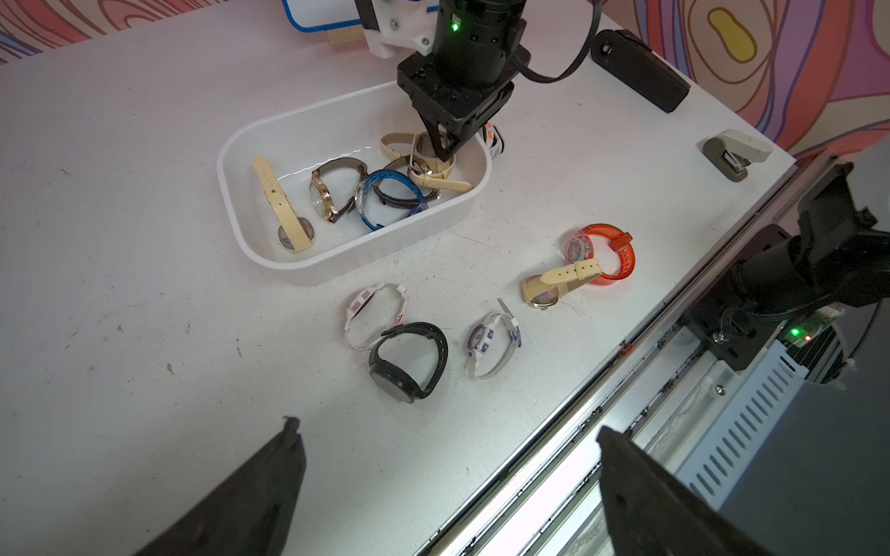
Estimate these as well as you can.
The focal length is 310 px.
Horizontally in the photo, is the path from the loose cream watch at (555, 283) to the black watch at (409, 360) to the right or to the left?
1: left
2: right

1

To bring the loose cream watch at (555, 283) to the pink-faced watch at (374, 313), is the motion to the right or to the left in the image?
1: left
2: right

1

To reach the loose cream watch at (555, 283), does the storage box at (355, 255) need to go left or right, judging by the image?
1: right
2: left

1

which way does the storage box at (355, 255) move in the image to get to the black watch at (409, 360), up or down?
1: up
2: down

2

